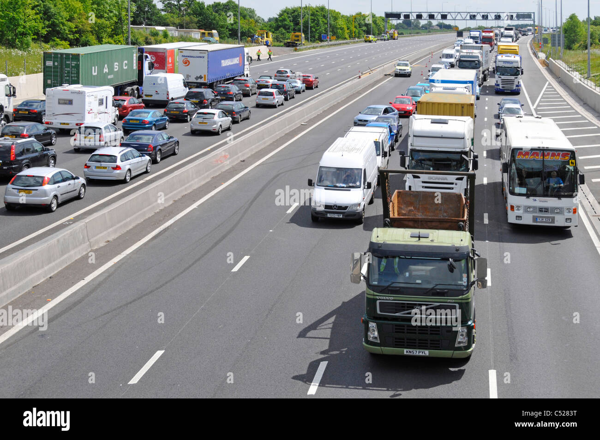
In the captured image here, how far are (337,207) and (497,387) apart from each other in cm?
1171

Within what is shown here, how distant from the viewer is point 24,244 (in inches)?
811

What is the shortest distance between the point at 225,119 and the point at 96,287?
2518cm

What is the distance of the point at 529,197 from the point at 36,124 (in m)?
23.8

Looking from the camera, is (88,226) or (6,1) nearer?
(88,226)

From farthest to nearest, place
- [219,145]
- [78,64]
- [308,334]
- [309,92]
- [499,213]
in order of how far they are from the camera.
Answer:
[309,92] → [78,64] → [219,145] → [499,213] → [308,334]

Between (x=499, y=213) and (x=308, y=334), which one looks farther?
(x=499, y=213)

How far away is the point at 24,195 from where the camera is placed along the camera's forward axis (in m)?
23.8

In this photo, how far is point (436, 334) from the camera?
12.6 m

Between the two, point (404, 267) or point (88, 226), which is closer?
point (404, 267)

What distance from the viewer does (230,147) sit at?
33.2m

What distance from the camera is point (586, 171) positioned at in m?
31.8

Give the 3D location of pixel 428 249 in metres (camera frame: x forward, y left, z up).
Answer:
(12.76, -2.21, -0.51)

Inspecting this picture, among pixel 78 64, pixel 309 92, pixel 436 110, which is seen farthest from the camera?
pixel 309 92

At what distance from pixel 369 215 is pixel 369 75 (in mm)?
47557

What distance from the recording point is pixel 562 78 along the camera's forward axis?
70.4m

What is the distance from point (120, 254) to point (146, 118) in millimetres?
20451

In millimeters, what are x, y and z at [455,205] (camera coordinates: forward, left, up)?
(16938, -3557, 338)

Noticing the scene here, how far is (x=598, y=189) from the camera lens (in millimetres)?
28641

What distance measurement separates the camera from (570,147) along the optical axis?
22.8 meters

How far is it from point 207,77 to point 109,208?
117 feet

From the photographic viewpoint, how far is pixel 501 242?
2191 centimetres

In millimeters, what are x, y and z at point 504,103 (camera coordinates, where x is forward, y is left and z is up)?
(46250, -12774, 7304)
